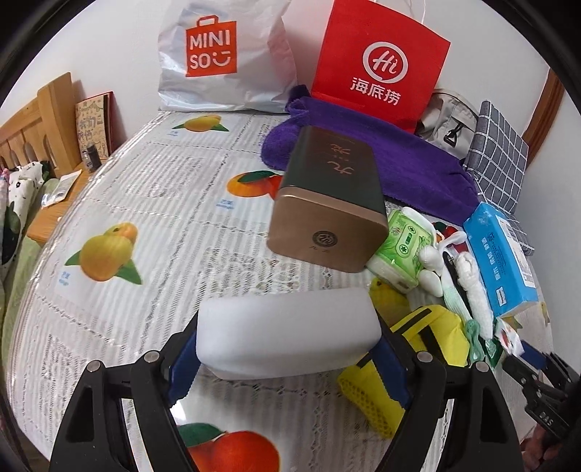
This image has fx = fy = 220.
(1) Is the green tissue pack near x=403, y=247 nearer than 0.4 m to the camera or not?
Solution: yes
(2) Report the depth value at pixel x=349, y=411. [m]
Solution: Pixel x=349, y=411 sits about 0.120 m away.
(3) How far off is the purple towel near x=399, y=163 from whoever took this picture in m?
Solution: Around 0.321 m.
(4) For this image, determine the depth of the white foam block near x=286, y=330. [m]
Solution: About 0.088 m.
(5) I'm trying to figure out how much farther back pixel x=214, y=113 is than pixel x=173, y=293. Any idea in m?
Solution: Pixel x=214, y=113 is 0.169 m farther back.
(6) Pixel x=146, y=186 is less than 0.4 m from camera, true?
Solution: yes
